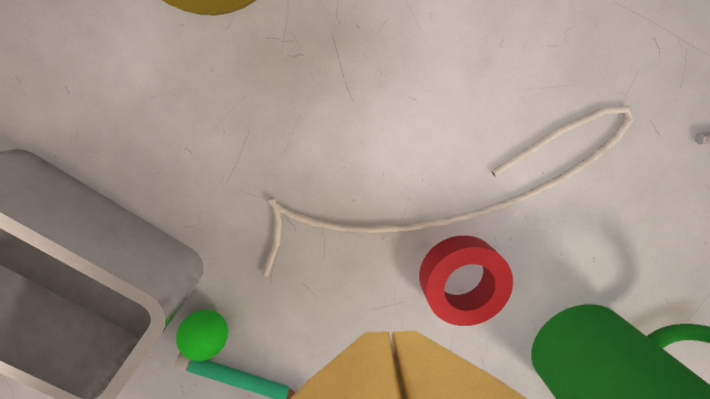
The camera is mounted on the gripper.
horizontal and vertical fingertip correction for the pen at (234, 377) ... 0.090 meters to the left, then 0.116 meters down
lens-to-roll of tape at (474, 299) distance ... 0.234 meters
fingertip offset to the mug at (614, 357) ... 0.139 meters to the right, then 0.078 meters down, then 0.076 meters forward
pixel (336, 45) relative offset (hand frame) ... 0.019 meters to the left, then 0.089 meters up, then 0.127 meters forward
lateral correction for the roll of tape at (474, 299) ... 0.068 meters to the right
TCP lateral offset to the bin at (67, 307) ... 0.185 meters to the left
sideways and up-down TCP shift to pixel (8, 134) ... 0.200 meters to the left, then 0.044 meters up
